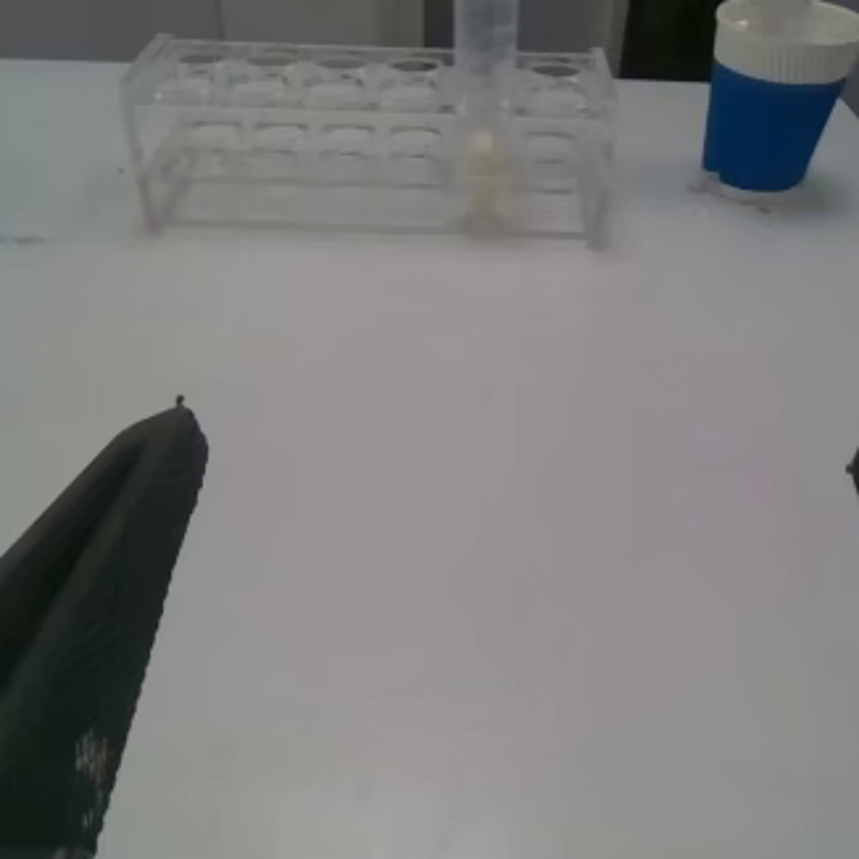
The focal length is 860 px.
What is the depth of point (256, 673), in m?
0.259
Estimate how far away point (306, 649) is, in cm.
26.4
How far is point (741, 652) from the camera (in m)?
0.267
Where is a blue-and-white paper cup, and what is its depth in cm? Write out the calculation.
Location: (789, 54)
Endpoints: (712, 93), (833, 104)
Apparent span = sqrt((833 - 712)^2 + (104 - 93)^2) = 121 px
Physical span ≈ 6.2 cm
Depth = focal length * physical span / apparent span = 860 * 6.2 / 121 = 44.1 cm
